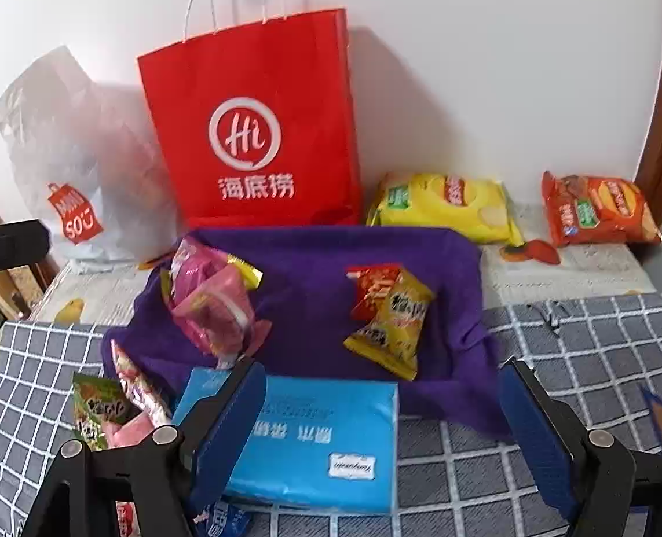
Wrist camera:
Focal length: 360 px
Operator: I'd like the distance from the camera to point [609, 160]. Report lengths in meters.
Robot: ~0.407 meters
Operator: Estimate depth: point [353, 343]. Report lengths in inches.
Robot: ~12.3 inches
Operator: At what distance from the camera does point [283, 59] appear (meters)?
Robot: ~0.295 meters
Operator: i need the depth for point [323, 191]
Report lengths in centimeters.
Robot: ~38.8 centimeters
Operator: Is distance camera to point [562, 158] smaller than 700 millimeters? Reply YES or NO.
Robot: YES
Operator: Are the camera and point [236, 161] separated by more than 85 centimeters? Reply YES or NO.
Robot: NO
